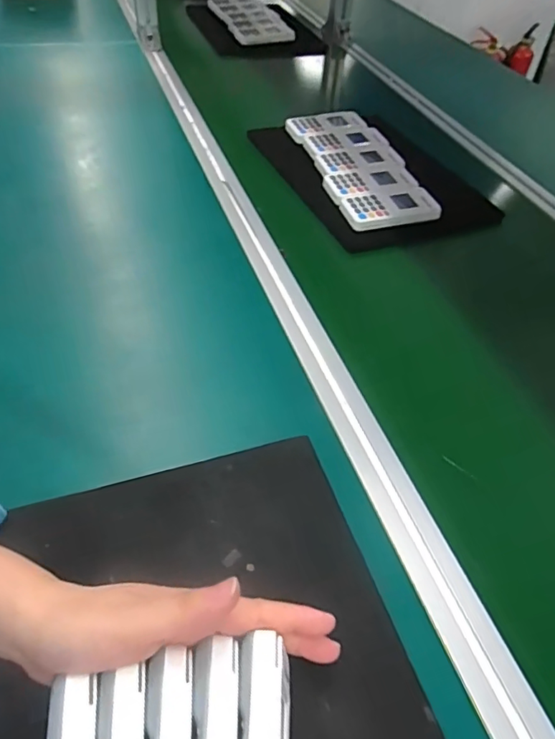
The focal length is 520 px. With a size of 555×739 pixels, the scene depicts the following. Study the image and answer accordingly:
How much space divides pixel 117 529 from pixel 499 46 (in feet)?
7.394

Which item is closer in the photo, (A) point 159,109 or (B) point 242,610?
(B) point 242,610

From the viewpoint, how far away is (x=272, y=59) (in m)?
1.132

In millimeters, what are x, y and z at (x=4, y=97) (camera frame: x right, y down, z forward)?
(-460, -460, 876)

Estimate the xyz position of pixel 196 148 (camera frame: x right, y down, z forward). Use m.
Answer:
(-0.125, -0.343, 0.806)

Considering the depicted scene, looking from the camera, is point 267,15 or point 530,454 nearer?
point 530,454

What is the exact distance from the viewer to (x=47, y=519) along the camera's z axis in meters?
0.378

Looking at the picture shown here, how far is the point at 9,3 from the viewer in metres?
1.310

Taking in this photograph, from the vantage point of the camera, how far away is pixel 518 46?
6.259 feet

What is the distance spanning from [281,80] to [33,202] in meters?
0.740

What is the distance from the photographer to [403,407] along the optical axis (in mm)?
823

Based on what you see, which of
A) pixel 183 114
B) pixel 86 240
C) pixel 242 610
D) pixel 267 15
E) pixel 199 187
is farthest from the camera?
pixel 267 15

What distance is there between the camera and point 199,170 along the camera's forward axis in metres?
0.768

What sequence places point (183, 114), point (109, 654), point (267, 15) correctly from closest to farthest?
point (109, 654) < point (183, 114) < point (267, 15)

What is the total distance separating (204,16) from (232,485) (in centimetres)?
121.2

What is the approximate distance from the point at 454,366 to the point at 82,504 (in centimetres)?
58.4

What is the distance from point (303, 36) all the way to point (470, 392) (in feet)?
2.728

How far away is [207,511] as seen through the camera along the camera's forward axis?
15.57 inches

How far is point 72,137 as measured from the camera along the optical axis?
2.603 ft

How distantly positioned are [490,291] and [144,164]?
0.713 metres

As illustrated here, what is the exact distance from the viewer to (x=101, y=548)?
37.0cm

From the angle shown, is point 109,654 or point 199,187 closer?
point 109,654

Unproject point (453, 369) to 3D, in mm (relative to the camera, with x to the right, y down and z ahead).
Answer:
(268, -1, 790)
